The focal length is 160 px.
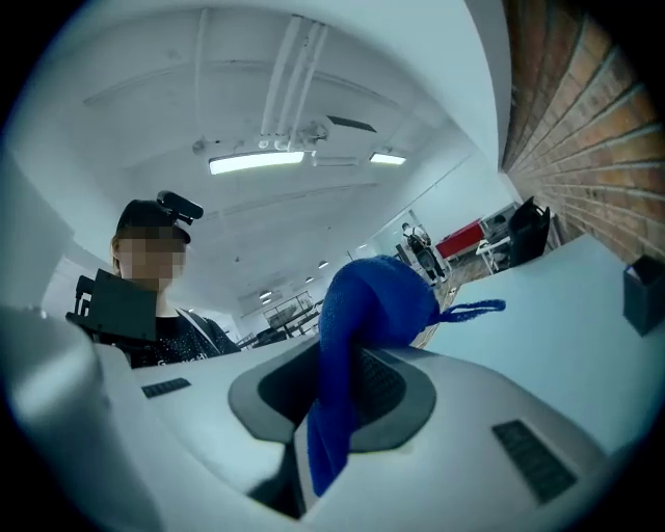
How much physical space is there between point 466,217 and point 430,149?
6.683 feet

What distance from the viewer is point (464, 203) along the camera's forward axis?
3.202 m

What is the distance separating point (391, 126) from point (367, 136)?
882 millimetres

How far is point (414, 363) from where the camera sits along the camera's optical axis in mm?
62

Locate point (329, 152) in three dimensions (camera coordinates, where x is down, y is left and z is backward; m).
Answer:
(-1.624, 0.079, -2.086)

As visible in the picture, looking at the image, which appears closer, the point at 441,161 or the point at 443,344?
the point at 443,344

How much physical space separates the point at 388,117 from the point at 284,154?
2.003 metres

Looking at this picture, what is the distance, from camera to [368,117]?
2.031 m

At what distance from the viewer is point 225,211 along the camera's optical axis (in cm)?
268.6

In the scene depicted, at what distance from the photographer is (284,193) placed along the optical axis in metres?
3.255

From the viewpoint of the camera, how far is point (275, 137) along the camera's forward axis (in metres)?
1.391

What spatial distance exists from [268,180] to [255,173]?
343mm

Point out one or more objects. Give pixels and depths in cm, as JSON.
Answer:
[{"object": "cloth", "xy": [363, 312], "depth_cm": 9.5}]

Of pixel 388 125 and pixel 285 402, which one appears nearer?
pixel 285 402

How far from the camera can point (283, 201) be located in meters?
3.393

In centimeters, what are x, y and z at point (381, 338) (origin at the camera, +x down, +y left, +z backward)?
(5.2, -3.1, -9.6)

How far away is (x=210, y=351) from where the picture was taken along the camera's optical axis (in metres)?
0.286

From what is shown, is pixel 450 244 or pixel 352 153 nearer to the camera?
pixel 352 153
